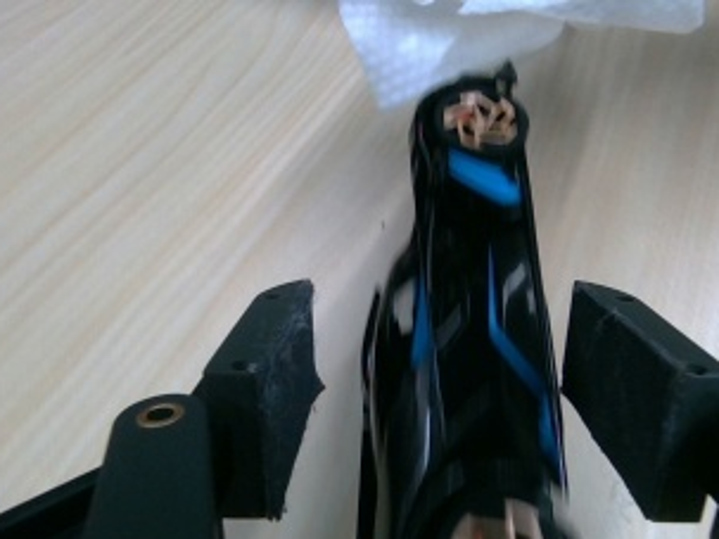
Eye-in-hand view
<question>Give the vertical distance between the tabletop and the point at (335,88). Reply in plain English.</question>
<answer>Measured up from the tabletop, the point at (335,88) is at 0.0 centimeters.</answer>
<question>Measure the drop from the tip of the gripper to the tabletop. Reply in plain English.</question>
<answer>The fingertips are 4.4 centimeters off the tabletop.</answer>
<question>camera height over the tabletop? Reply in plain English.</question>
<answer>The lens's height over the tabletop is 14.2 centimeters.</answer>
